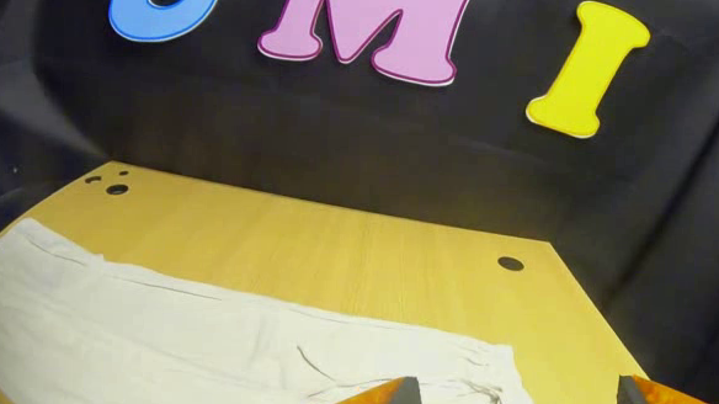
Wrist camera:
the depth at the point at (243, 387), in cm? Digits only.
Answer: 38.1
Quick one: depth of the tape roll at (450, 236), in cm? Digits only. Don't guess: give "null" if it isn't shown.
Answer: null
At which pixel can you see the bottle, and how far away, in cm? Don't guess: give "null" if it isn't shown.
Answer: null
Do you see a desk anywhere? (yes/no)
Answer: Yes.
